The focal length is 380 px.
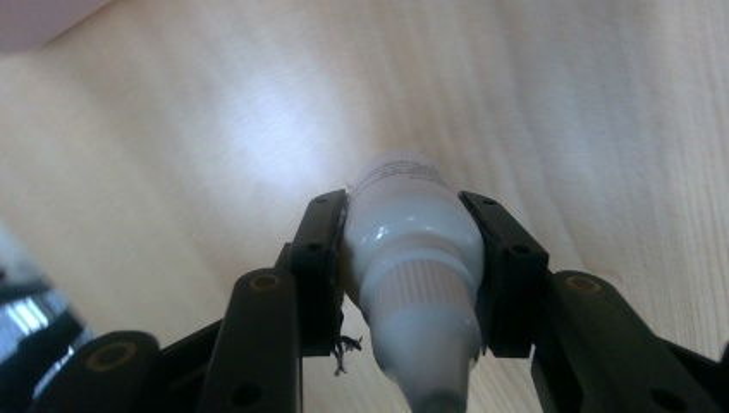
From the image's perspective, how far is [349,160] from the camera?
15.7 centimetres

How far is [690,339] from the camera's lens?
0.182m

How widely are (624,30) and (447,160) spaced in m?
0.078

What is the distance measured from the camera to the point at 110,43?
0.474ft

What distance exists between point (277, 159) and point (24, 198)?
12.1 centimetres

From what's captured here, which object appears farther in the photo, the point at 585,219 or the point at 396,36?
the point at 585,219

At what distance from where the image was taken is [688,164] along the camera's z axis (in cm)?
15.1

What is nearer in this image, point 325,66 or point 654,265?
point 325,66

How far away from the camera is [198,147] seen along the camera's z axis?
0.518 feet

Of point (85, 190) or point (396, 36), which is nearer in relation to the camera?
point (396, 36)

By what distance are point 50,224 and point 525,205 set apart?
0.218 meters

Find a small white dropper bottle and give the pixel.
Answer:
(413, 258)

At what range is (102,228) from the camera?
17.4 cm

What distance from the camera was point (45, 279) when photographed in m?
0.186

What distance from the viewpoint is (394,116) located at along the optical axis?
15.0cm

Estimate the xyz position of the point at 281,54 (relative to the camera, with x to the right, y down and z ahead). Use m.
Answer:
(-0.032, -0.058, 0.143)

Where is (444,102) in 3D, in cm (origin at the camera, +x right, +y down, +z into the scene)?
(3.2, -4.1, 14.7)
